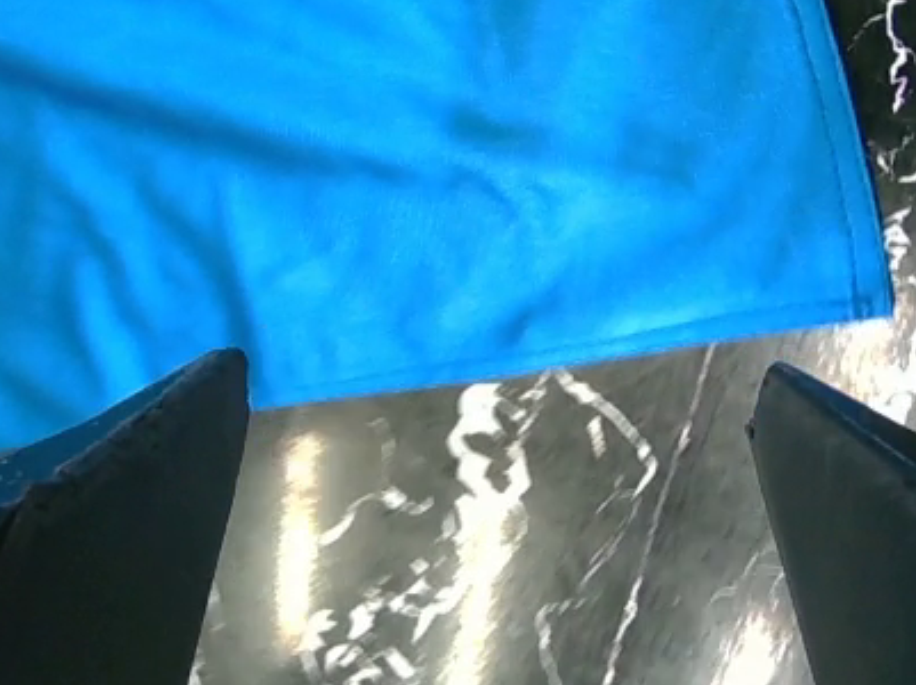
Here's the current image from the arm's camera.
Figure out the distance from the fingertips to the cloth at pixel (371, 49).
1. 20.9 inches
2. 4.6 inches
3. 9.9 inches
4. 2.2 inches
2.
